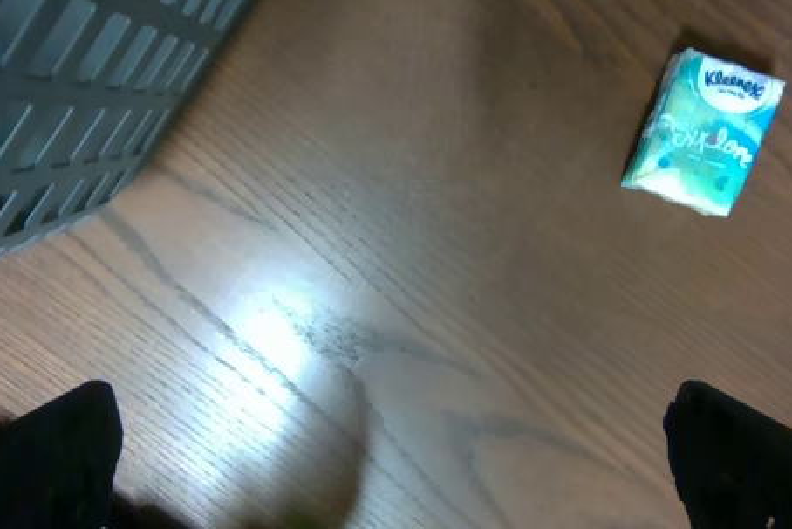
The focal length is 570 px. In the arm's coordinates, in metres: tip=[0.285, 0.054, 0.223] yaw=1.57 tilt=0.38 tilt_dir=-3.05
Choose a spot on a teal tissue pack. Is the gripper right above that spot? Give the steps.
Teal tissue pack: pixel (719, 98)
Spot straight below the gripper: (402, 242)
Error right in the picture ≈ 0.157 m
Error up in the picture ≈ 0.078 m
Picture right, in the arm's axes = (cos(yaw), sin(yaw)) = (cos(1.57), sin(1.57)) = (0.001, 1.000)
Picture up, in the arm's axes = (-sin(yaw), cos(yaw)) = (-1.000, 0.001)
Move = error right * picture right + error up * picture up = 0.157 * (0.001, 1.000) + 0.078 * (-1.000, 0.001) = (-0.078, 0.157) m
Target = tip + move = (0.285, 0.054) + (-0.078, 0.157) = (0.207, 0.211) m
Distance to move = sqrt((-0.078)^2 + 0.157^2) = 0.175 m
Lined up (within 0.02 m)? 0.175 >= 0.02, so no
